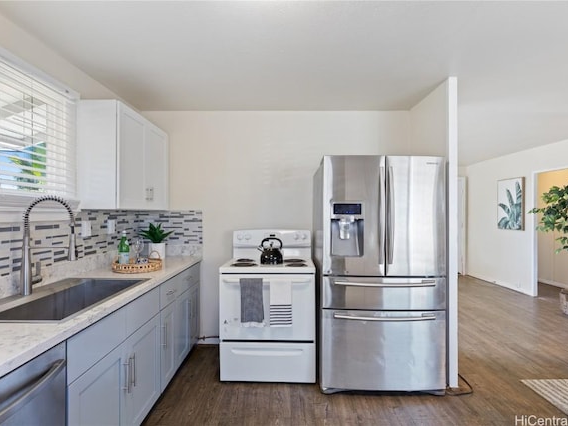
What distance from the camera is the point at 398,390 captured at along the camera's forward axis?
235cm

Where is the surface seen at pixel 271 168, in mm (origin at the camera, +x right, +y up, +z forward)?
(-135, 462, 3260)

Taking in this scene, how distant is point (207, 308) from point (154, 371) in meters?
1.17

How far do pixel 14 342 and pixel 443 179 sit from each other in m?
2.60

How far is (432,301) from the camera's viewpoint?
2365mm

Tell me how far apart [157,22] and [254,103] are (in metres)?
1.35

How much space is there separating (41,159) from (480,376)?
3.61m

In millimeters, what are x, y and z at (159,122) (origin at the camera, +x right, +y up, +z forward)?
(-1304, 948, 3284)

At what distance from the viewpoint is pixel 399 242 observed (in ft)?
7.74

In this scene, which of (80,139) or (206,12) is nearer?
(206,12)

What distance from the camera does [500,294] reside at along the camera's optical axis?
5.21 metres

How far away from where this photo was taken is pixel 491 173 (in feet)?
19.9

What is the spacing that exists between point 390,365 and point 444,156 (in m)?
1.65

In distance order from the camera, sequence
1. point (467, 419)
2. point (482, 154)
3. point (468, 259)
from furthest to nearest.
1. point (468, 259)
2. point (482, 154)
3. point (467, 419)

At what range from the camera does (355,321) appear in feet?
7.72

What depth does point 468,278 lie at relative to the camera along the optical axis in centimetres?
648

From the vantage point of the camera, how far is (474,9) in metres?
1.67

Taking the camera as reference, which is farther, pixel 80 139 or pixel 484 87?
pixel 484 87

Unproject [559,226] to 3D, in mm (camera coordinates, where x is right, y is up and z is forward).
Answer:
(3649, -185, 4280)

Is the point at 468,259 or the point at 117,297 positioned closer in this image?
the point at 117,297

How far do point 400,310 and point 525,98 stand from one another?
2363 mm

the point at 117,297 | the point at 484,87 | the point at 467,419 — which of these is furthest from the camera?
the point at 484,87

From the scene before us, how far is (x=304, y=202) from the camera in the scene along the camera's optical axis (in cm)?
325
